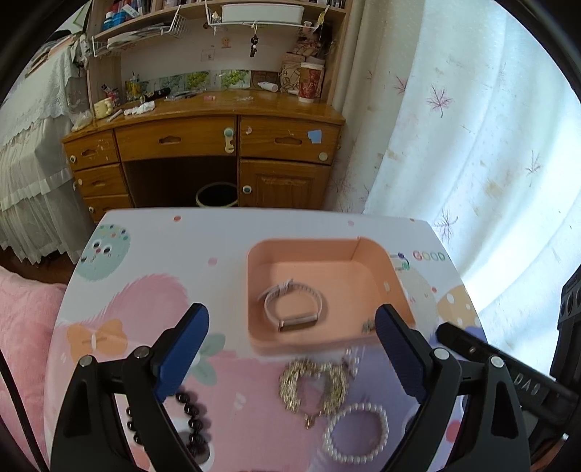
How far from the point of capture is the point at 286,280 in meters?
0.280

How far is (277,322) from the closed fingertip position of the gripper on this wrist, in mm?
119

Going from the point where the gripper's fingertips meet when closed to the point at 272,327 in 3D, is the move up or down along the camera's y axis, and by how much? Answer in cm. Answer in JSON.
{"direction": "down", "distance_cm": 5.5}

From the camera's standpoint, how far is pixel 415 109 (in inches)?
12.53

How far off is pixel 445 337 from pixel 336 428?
7.46 inches

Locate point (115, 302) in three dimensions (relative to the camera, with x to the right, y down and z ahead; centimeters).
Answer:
(-22.8, 7.3, 22.1)

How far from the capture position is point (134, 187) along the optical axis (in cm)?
79.1

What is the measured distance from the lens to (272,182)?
0.808m

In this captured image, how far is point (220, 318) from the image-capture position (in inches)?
9.35

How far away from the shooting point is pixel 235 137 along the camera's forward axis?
0.664 meters

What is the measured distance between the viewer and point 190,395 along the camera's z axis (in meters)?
0.172

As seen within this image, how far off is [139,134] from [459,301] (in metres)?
1.003

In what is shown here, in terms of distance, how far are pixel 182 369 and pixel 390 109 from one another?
1.912 ft

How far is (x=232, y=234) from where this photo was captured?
327 millimetres

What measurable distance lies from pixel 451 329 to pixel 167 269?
0.396 meters

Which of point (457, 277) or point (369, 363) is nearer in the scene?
point (369, 363)

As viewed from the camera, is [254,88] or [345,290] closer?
[345,290]

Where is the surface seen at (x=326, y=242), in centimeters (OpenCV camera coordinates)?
(4.7, -0.4, 28.1)

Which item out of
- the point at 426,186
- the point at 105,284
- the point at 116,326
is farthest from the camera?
the point at 426,186

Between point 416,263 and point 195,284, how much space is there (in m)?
0.341

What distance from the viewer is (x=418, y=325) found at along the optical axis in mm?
256

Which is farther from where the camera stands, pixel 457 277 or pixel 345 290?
pixel 457 277

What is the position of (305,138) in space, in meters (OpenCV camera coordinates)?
(0.054, -0.359, 0.684)

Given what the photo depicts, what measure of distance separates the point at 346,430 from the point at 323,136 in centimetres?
76.1

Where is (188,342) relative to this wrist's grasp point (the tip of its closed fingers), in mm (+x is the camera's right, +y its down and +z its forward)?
(-44, 8, -46)

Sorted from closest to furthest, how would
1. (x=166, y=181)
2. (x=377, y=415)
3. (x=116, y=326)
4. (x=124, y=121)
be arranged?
(x=377, y=415) → (x=116, y=326) → (x=124, y=121) → (x=166, y=181)

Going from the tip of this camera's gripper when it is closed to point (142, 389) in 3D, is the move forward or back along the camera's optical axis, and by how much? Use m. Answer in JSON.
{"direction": "back", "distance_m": 0.082}
